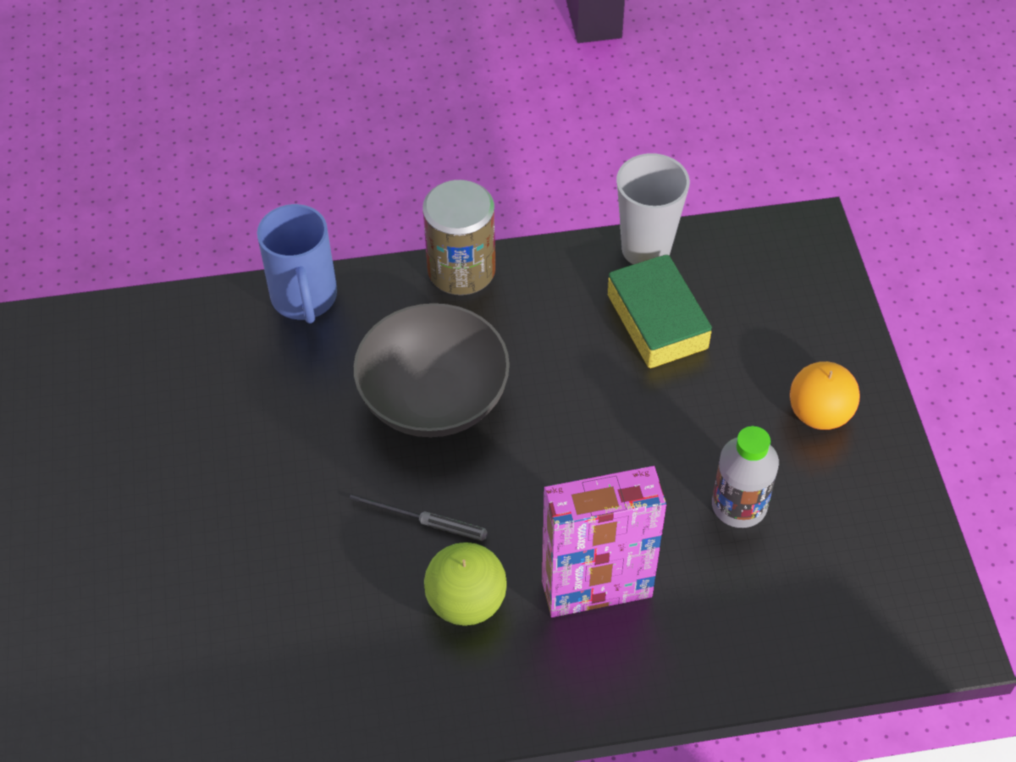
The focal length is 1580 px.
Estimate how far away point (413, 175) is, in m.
2.697
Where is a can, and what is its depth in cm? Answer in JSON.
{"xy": [460, 236], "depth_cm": 162.2}
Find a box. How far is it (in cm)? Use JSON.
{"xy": [601, 540], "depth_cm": 138.5}
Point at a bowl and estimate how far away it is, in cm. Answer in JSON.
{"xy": [431, 369], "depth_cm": 164.7}
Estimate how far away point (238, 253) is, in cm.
260.2
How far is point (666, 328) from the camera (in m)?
1.634
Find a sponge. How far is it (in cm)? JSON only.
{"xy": [659, 311], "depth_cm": 164.7}
